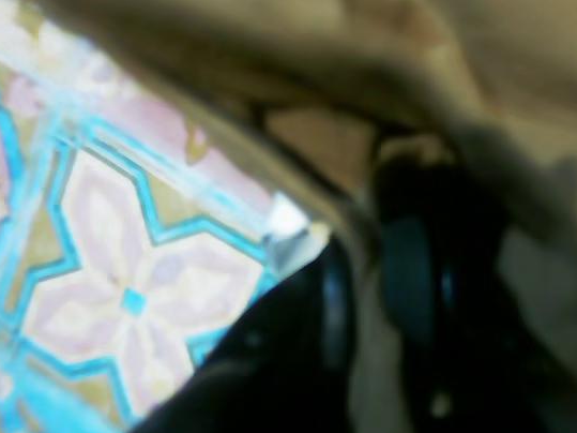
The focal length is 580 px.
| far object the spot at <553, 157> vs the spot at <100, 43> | spot at <100, 43> |
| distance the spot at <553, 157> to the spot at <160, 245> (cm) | 11.5 |
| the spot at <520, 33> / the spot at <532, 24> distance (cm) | 0.3 |
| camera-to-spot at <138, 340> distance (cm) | 19.0 |
